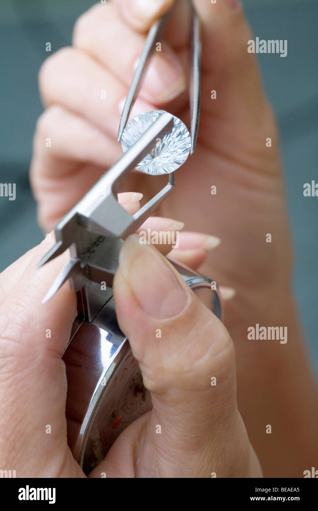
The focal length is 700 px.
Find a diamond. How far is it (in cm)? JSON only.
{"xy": [163, 146], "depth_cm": 13.7}
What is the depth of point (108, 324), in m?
0.145
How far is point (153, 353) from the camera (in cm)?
13.4
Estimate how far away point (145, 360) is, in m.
0.135
